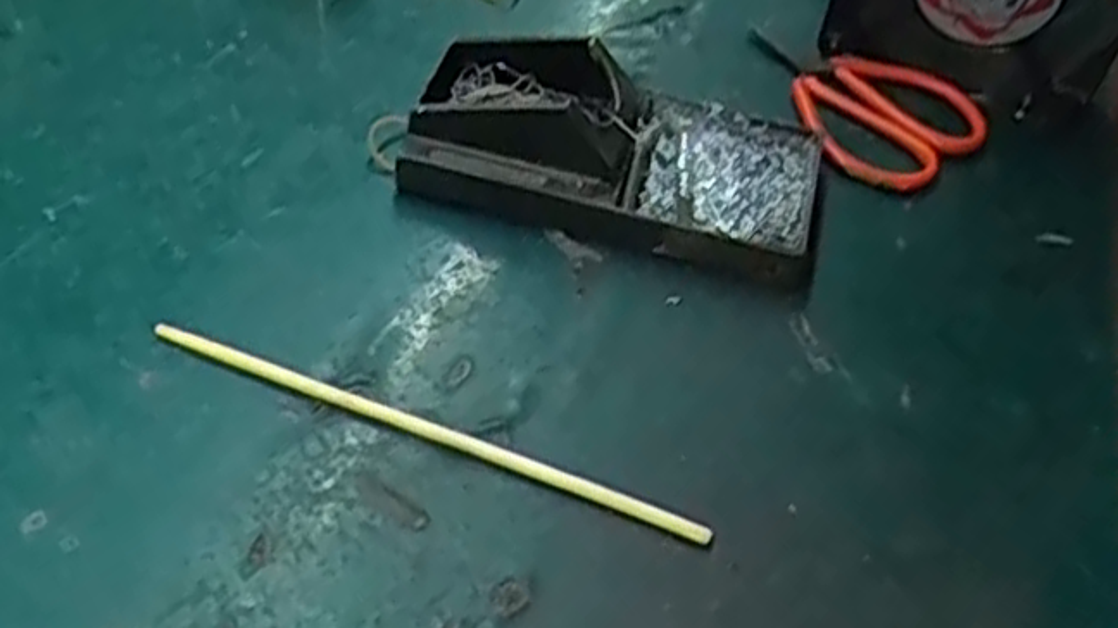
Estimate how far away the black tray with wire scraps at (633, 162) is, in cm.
43.1
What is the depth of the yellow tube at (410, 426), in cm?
35.6
